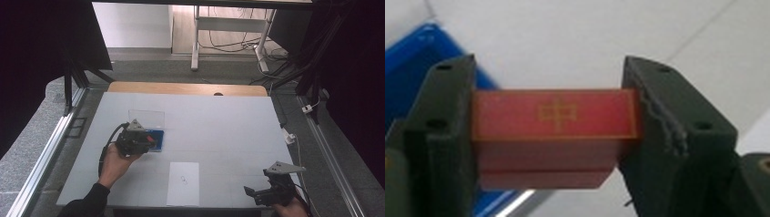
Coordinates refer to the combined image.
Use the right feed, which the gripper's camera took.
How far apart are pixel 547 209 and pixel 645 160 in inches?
3.59

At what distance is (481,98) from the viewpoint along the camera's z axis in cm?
9.9

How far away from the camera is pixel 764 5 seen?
247 millimetres

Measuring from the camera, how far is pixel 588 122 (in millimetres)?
102

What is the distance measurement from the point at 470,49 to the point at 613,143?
0.126m

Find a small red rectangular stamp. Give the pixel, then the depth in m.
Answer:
[554,137], 0.099 m

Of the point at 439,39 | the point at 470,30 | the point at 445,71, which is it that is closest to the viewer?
the point at 445,71

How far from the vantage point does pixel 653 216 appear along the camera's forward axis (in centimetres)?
9.4

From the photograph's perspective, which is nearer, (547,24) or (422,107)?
(422,107)

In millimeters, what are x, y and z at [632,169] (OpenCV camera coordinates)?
(12, 14, 105)

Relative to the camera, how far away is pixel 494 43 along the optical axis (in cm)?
21.4

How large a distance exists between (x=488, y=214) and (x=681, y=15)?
0.139m

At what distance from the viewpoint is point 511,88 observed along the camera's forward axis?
204mm

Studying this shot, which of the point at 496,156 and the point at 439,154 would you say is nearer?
the point at 439,154

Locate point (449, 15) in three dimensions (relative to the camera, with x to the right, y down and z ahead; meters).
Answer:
(-0.061, -0.044, 0.218)

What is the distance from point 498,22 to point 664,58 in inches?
3.13

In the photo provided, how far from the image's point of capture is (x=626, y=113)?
0.342 feet

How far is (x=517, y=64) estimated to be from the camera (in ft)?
0.691
